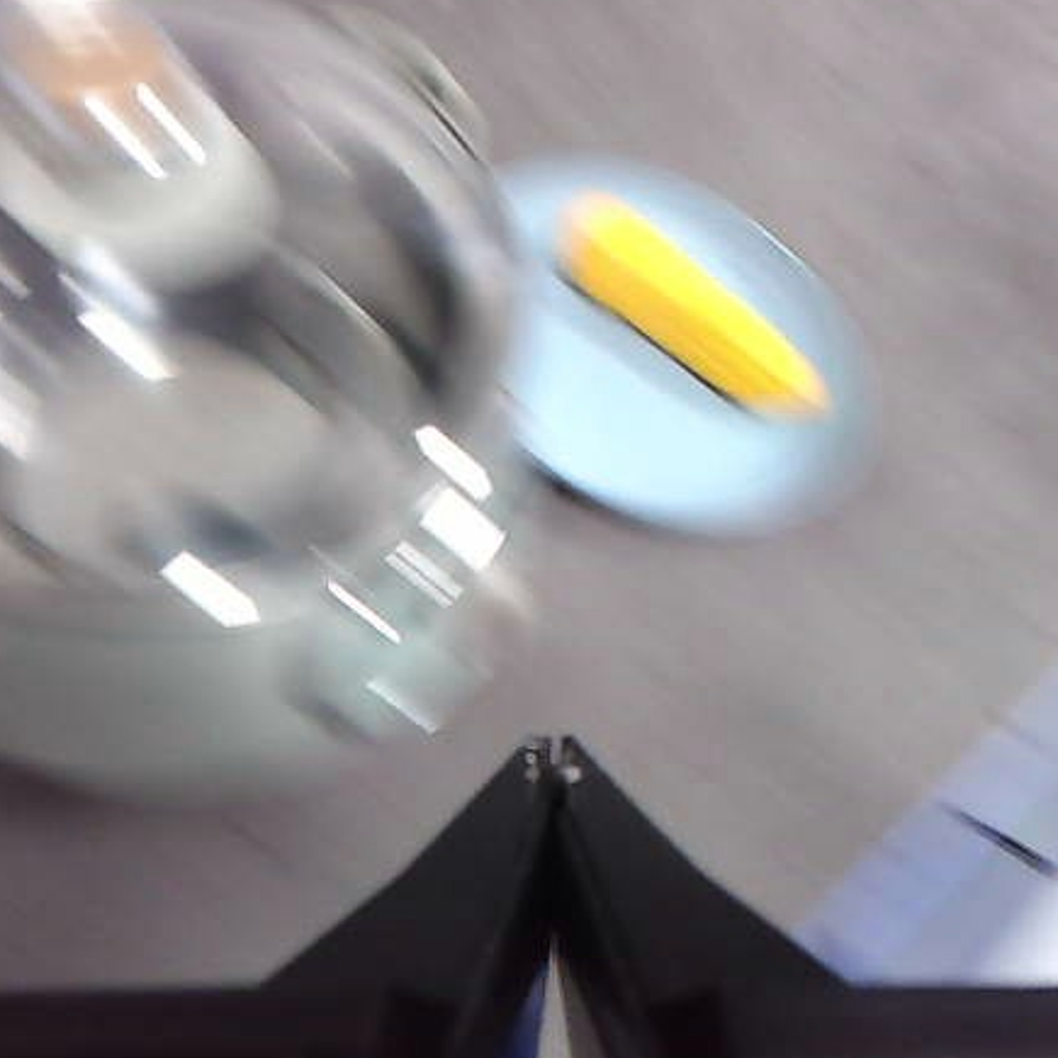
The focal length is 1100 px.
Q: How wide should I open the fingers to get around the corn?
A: 4.3 cm
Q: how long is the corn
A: 15.2 cm
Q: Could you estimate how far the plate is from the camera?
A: 50.6 cm
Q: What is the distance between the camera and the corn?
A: 51.2 cm
